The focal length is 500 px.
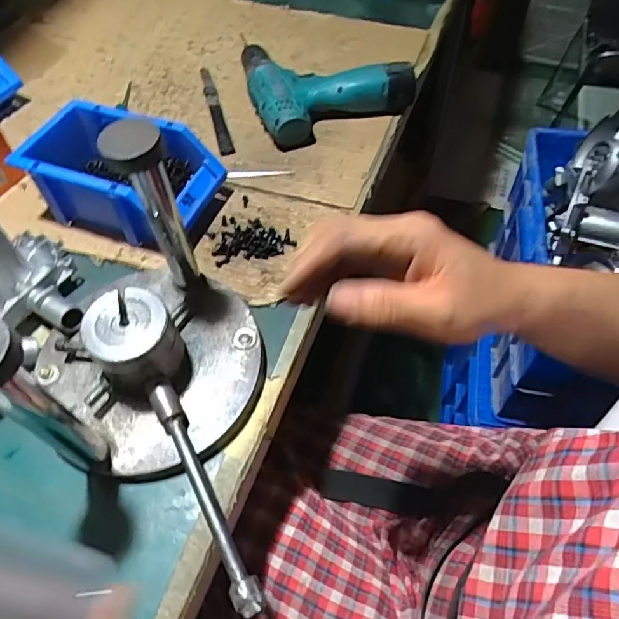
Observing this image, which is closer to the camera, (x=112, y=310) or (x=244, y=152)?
(x=112, y=310)

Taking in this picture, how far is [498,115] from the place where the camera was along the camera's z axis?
62.12 inches

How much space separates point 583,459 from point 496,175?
1.240m

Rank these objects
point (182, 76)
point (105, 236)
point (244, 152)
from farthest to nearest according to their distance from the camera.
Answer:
point (182, 76), point (244, 152), point (105, 236)

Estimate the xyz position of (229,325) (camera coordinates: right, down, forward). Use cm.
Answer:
(-7.2, 1.5, 45.6)

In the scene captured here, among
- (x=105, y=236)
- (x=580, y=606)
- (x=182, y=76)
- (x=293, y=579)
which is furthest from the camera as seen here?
(x=182, y=76)

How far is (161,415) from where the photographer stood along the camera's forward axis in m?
0.393

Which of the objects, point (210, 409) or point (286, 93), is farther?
point (286, 93)

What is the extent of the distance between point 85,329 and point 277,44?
0.494 metres

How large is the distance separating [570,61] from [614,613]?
1700 mm

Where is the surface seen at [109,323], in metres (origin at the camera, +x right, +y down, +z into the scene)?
(-0.154, 0.011, 0.387)

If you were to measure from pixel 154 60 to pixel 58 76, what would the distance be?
0.434ft

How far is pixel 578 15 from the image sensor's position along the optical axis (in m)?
1.417

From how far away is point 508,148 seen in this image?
139.4cm

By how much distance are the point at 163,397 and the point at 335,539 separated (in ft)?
0.737

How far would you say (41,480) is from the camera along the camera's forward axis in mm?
402

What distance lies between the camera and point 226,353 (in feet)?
1.445

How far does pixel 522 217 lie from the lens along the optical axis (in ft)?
2.464

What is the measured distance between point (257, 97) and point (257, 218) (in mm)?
160

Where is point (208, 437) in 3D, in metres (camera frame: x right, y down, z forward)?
(-0.081, 0.102, 0.402)

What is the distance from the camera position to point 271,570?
45.3 cm

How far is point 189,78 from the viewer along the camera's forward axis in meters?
0.668

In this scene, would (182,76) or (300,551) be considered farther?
(182,76)
